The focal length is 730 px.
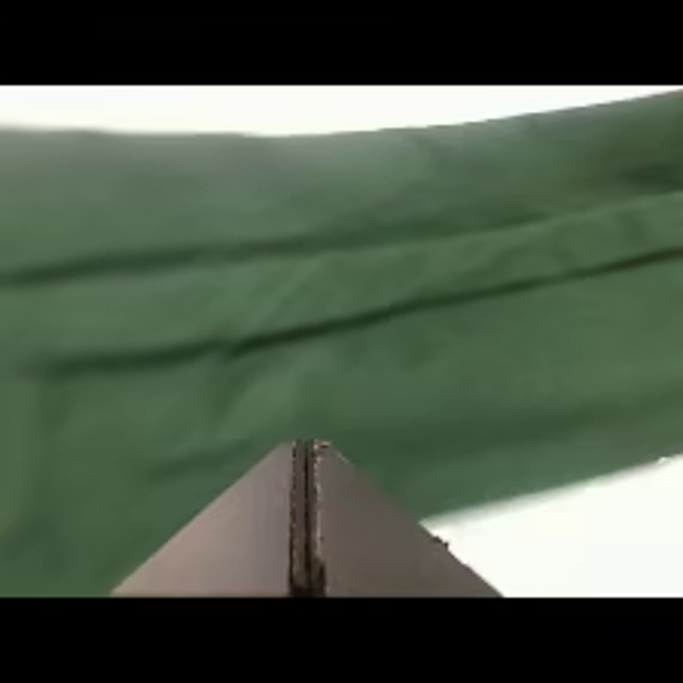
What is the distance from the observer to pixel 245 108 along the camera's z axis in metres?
0.333

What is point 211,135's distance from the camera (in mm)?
321

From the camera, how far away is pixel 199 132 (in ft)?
1.046

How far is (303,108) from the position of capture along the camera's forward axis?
1.153 ft

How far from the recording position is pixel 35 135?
0.281 meters

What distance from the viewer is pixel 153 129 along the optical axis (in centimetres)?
30.7
